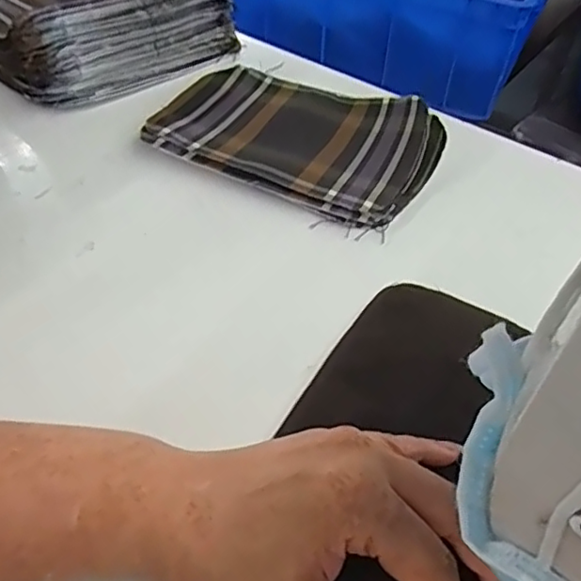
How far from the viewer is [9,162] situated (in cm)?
44.5

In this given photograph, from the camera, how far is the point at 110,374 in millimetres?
455

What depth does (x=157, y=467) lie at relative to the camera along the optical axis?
9.11 inches

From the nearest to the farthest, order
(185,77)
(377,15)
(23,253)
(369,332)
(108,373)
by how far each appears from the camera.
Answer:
(369,332), (23,253), (108,373), (185,77), (377,15)

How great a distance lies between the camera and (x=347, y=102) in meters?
0.511

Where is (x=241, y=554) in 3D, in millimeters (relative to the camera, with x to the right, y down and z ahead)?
(-17, 93, 215)

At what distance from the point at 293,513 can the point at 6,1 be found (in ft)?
1.728

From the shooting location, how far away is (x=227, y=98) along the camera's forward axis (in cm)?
51.1

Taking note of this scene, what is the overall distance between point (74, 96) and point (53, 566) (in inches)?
15.15

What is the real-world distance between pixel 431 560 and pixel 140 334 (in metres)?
0.291

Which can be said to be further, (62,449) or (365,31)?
(365,31)

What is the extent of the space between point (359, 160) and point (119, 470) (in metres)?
0.307

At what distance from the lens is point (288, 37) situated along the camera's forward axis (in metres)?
1.070

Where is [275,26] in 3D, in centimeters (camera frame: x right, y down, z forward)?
(-2.6, -46.4, 107.2)

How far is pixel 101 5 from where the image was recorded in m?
0.478

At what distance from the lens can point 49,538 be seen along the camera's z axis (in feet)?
0.700

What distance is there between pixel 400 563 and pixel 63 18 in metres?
0.438

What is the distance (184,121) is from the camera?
47.4 centimetres

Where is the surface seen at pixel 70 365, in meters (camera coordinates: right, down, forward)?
(-0.155, 0.053, 0.429)

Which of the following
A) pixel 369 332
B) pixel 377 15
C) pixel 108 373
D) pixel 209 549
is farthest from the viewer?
pixel 377 15

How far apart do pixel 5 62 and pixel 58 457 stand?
1.309ft

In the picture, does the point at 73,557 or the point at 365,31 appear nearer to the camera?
the point at 73,557

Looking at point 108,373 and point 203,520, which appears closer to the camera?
point 203,520
